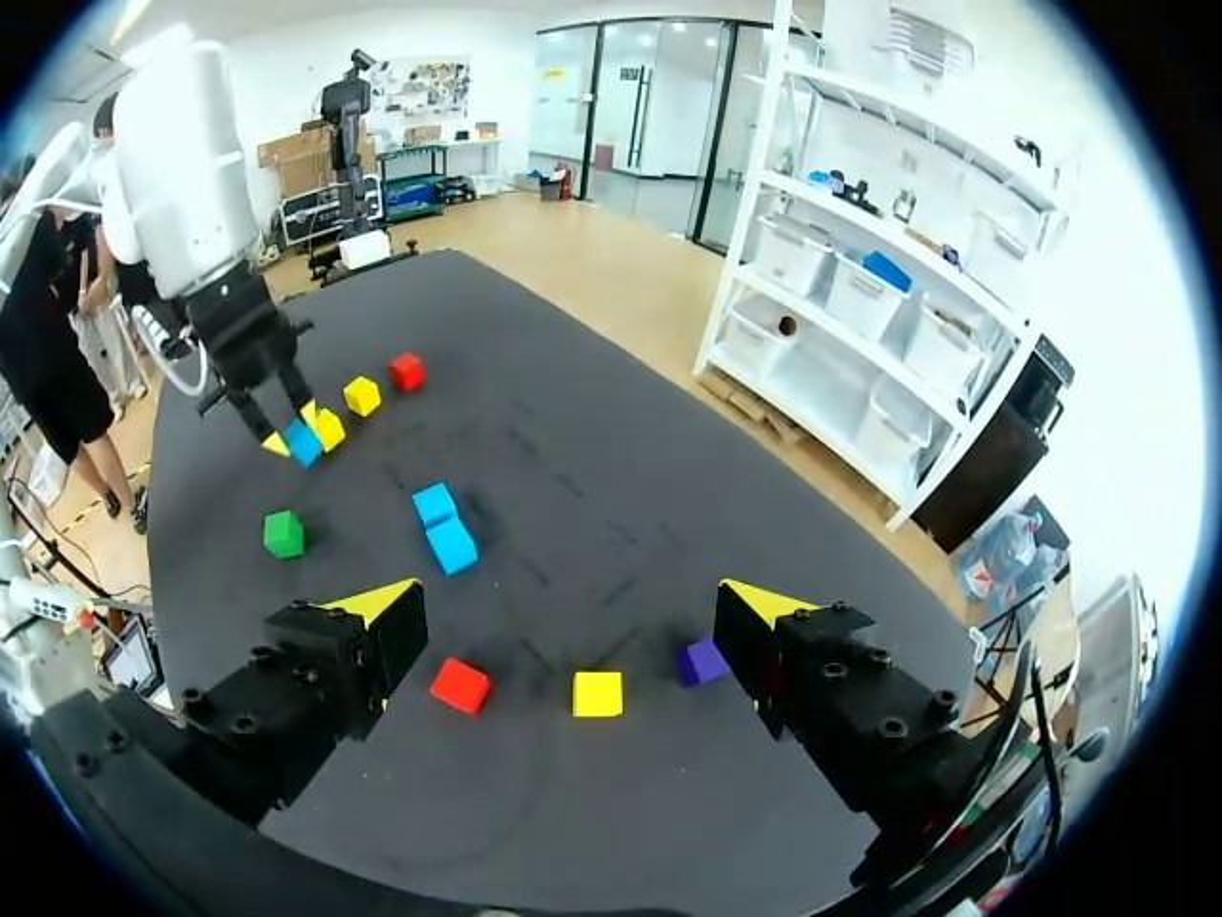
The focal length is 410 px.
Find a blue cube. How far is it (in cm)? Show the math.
Position in the image: (451, 543)
Edges: (441, 521), (464, 568)
Size in pixels = √((464 - 441)² + (568 - 521)²) = 52 px
Real size ≈ 4.1 cm
Depth = focal length × real size / size in pixels = 410 × 4.1 / 52 = 32.3 cm
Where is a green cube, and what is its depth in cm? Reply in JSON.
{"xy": [281, 526], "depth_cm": 27.8}
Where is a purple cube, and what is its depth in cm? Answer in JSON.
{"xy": [701, 663], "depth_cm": 24.7}
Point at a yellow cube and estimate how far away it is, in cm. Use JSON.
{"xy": [596, 688], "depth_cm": 23.2}
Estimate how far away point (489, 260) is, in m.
2.381
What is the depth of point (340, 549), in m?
0.307
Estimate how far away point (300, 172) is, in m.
2.001
